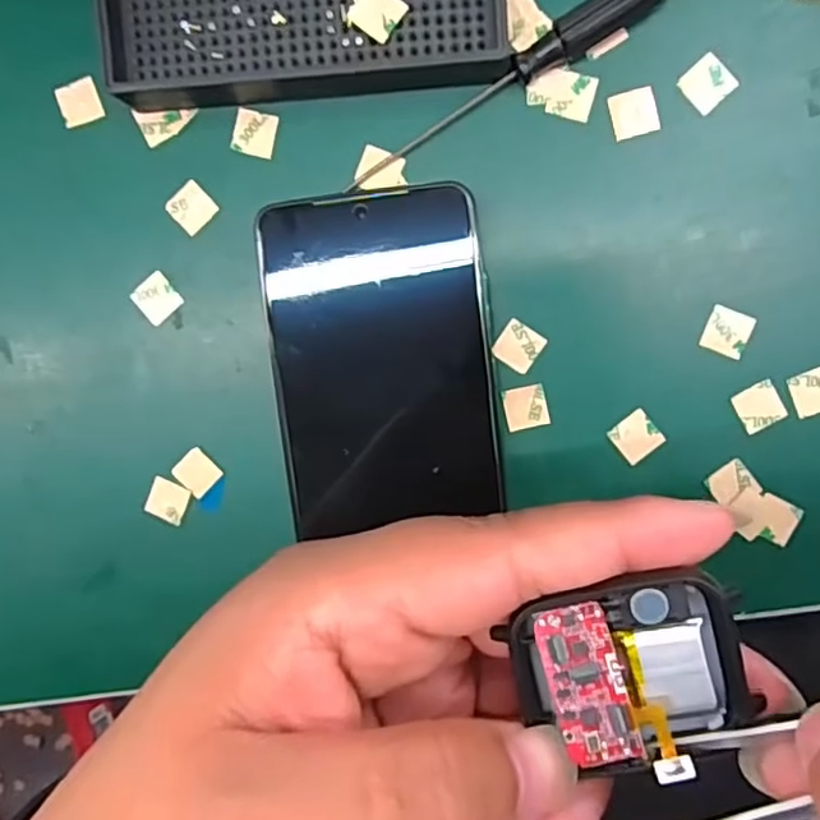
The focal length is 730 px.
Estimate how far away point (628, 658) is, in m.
0.136
